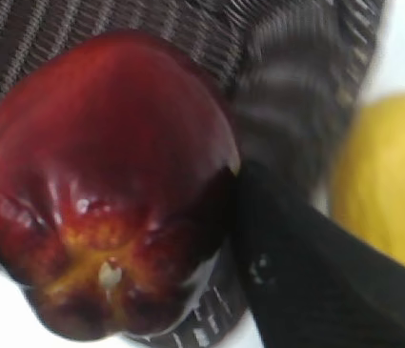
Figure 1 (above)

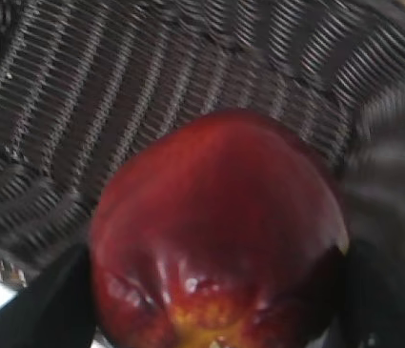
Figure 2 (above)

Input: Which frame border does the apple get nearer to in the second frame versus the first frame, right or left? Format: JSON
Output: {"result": "right"}
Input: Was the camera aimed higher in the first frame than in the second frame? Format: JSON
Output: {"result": "no"}
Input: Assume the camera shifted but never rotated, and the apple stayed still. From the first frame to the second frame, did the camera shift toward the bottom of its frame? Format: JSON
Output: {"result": "no"}
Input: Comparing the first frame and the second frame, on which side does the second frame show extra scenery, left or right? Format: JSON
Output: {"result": "left"}
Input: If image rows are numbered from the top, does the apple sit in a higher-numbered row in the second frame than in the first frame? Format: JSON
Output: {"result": "yes"}
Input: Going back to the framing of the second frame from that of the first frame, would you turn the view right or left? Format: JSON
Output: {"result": "left"}
